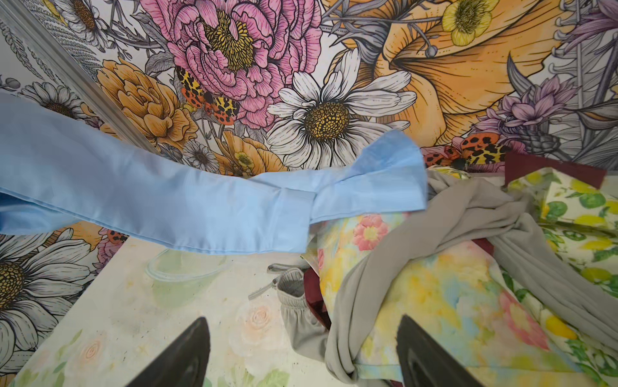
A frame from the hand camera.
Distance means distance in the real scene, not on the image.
The distance separating pixel (344, 149) and pixel (461, 175) is roughly 23.5cm.
The distance separating pixel (378, 241) and pixel (247, 174) is roughly 52.8cm.
The distance separating pixel (512, 55) and pixel (498, 60) is roughly 1.5cm.
Looking through the camera, pixel (512, 55) is about 29.6cm away.
The photo places pixel (247, 174) at a depth of 68.9cm.
Between pixel (461, 175) and pixel (378, 241), the more distant from the lens is pixel (461, 175).
